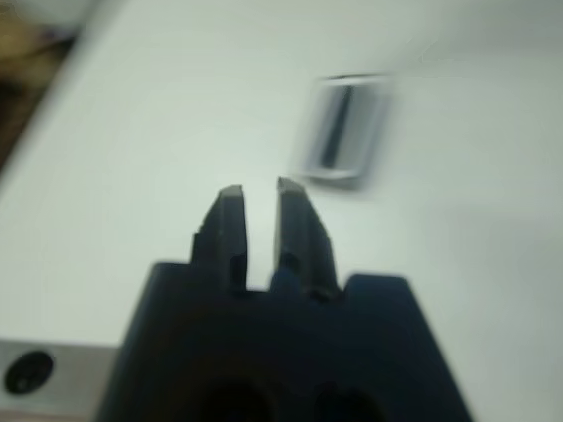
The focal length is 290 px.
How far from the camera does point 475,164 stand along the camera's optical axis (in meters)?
0.22

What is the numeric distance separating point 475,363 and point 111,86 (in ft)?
1.89

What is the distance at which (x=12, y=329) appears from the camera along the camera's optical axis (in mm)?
342

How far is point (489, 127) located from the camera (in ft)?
0.74

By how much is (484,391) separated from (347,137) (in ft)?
0.61

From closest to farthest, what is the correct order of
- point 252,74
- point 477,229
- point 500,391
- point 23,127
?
point 500,391, point 477,229, point 252,74, point 23,127

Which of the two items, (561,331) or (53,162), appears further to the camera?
(53,162)

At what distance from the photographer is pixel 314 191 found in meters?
0.26

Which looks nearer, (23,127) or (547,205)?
(547,205)

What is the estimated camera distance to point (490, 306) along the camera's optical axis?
7.18 inches

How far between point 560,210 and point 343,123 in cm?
15.3

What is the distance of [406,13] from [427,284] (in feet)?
0.85

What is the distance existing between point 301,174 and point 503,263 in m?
0.16

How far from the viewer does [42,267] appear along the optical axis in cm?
36.6

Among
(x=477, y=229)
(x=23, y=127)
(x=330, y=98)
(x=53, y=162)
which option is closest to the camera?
(x=477, y=229)

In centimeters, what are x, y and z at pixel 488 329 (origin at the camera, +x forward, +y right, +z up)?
(17.8, 12.0, -6.9)

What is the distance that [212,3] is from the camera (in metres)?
0.45

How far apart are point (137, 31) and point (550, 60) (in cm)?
57.4

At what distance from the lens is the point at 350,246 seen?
229 mm

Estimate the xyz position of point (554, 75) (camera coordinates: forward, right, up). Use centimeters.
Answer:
(22.0, 19.6, 9.7)

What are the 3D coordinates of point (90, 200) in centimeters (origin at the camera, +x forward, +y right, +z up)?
(38.1, -25.8, 1.4)

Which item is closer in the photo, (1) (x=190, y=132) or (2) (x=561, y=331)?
(2) (x=561, y=331)

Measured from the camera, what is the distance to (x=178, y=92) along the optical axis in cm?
39.4
